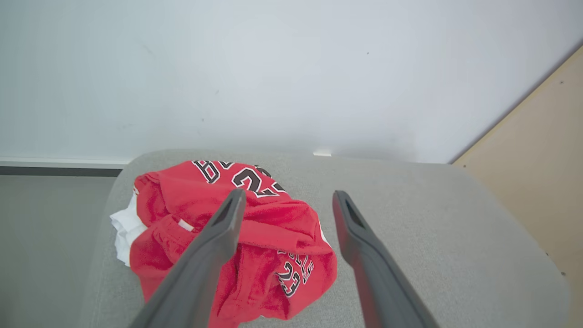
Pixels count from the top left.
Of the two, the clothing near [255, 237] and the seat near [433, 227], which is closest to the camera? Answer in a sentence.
The nearer one is the clothing.
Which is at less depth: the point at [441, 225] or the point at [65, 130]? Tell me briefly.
Should be the point at [441, 225].
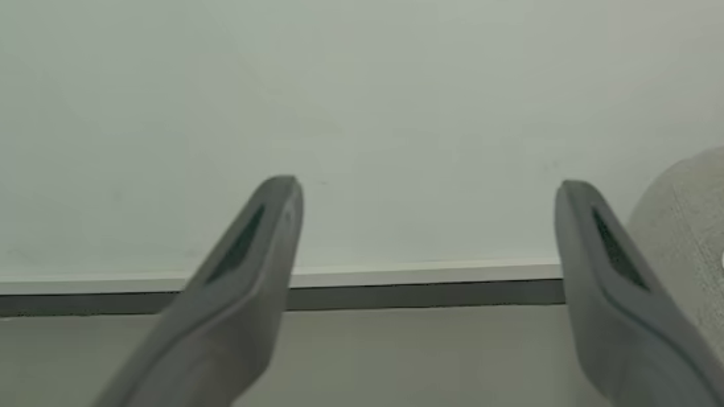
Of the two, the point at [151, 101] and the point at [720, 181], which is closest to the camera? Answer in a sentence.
The nearer one is the point at [720, 181].
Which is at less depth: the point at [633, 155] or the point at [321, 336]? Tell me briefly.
Should be the point at [633, 155].
